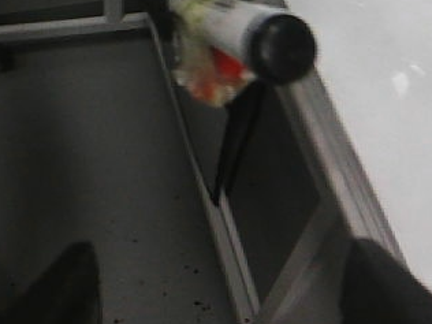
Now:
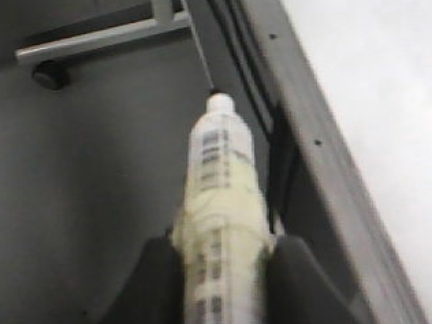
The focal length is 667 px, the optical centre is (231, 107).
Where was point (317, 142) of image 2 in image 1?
hidden
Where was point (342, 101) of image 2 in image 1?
hidden
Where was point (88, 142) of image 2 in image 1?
[28, 126]
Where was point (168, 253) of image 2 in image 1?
on the gripper
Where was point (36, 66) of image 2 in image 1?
out of view
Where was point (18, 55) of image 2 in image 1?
out of view
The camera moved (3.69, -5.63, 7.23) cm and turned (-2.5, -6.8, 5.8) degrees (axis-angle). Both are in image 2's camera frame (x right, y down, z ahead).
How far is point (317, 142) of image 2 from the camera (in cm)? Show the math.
In image 1: hidden, so can't triangulate
Depth by eye ≈ 29.5 cm
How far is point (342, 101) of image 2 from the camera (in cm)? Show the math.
In image 1: hidden, so can't triangulate
Depth by eye ≈ 29.8 cm
